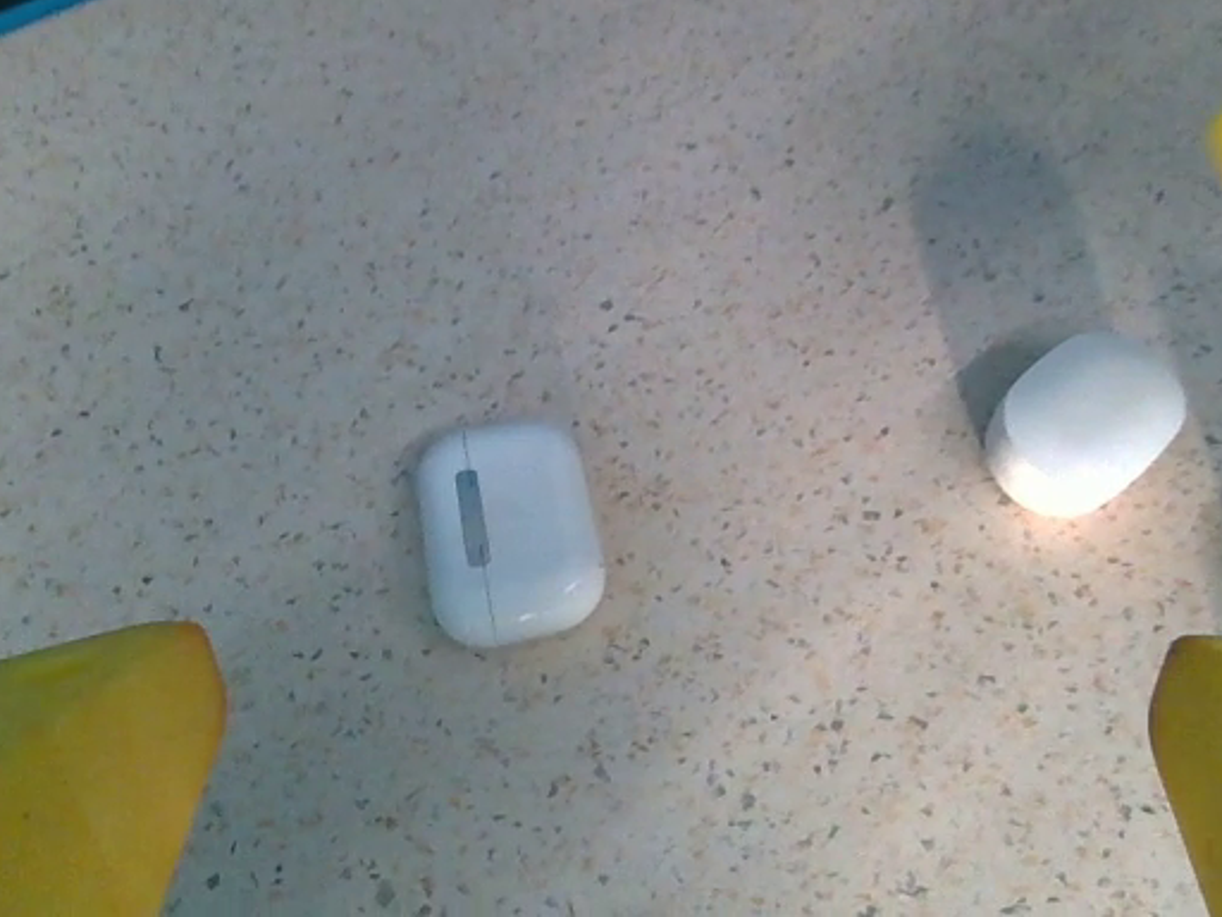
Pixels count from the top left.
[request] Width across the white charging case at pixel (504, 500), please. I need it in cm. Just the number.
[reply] 4.2
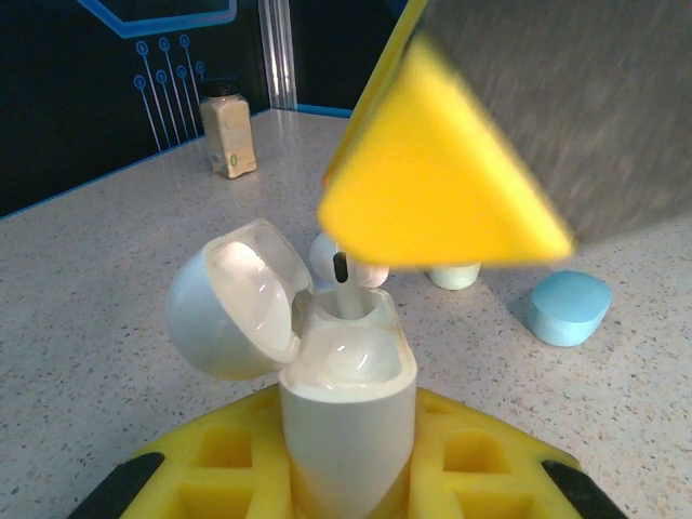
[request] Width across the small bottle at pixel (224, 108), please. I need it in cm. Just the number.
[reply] 5.0
